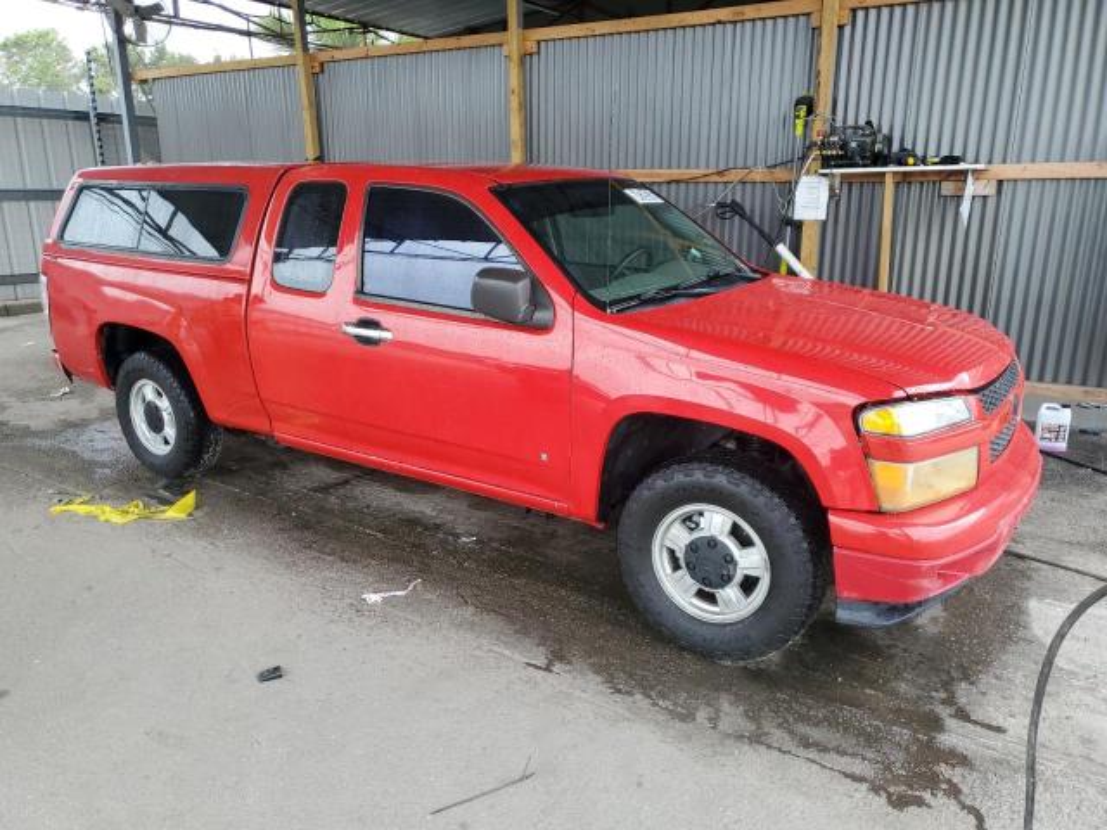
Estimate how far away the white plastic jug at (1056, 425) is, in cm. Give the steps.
Edges: (1053, 402), (1053, 453)
Actual size ≈ 33.0 cm
Size in the image = 453 − 402 = 51 px
Focal length ≈ 840 px
Distance from the camera = focal length × actual size / size in the image = 840 × 33.0 / 51 = 543.5 cm
